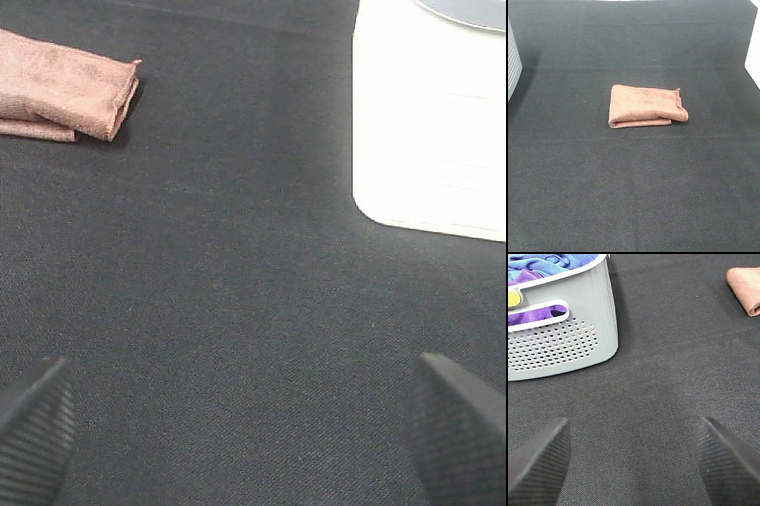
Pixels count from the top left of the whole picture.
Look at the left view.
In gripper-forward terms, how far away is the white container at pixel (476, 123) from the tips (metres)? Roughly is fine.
Around 0.24 metres forward.
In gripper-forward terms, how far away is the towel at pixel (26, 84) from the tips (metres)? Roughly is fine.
Around 0.35 metres forward.
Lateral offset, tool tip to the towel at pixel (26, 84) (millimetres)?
Around 156 millimetres to the left.
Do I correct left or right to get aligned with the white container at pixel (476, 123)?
Right, as far as I can tell.
